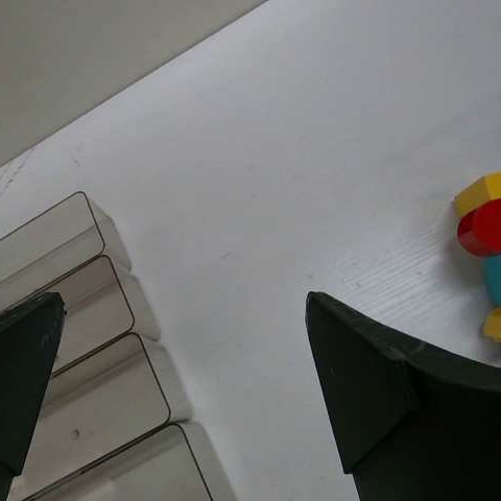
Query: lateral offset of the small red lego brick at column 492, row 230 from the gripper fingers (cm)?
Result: right by 21.5
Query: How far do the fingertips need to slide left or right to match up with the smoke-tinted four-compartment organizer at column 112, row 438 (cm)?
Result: left by 7.1
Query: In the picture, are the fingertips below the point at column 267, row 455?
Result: no
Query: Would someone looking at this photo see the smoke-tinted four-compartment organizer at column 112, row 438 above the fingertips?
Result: no
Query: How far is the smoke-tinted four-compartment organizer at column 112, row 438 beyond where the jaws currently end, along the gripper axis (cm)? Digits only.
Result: 2.2
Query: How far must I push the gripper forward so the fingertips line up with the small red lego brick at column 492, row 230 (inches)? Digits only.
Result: 4.4
